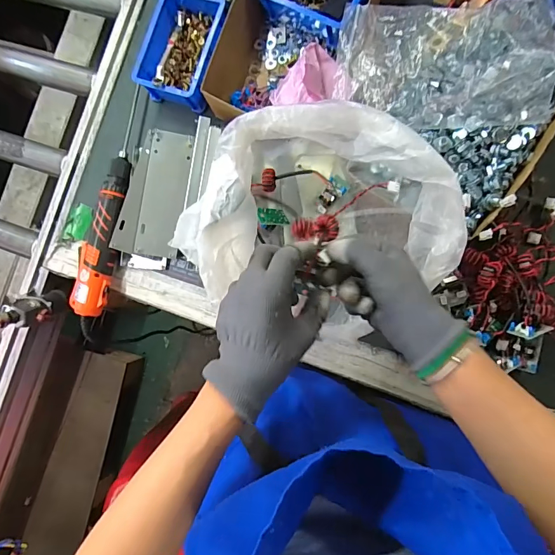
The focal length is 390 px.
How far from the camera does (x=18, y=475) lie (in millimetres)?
1263

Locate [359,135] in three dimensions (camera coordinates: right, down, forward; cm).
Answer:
(8.4, -14.5, 40.0)

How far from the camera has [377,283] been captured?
1.115 feet

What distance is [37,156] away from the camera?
26.25 inches

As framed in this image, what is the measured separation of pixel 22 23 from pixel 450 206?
1527 millimetres

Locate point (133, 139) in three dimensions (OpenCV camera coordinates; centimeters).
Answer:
(-21.8, -20.8, 59.2)

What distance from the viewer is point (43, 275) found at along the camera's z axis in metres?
0.633

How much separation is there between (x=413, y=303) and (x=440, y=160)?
141 millimetres

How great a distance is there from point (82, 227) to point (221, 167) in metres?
0.300

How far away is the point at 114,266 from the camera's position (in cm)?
57.5

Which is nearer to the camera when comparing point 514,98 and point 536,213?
point 514,98

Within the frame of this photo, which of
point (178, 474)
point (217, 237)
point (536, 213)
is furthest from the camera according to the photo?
point (536, 213)

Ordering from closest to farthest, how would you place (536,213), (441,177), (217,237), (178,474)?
(178,474) < (441,177) < (217,237) < (536,213)

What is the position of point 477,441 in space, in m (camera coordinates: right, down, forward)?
(0.163, 0.134, 0.320)

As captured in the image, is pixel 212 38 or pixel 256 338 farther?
pixel 212 38

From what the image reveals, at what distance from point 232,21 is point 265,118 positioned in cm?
22.8

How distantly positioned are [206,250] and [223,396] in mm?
180

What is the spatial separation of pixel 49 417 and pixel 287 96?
1282 millimetres

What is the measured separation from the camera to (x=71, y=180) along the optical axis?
0.636 metres

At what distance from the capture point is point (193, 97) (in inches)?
21.57

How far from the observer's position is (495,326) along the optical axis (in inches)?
18.80

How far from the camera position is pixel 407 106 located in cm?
48.4

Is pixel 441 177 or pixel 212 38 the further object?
pixel 212 38
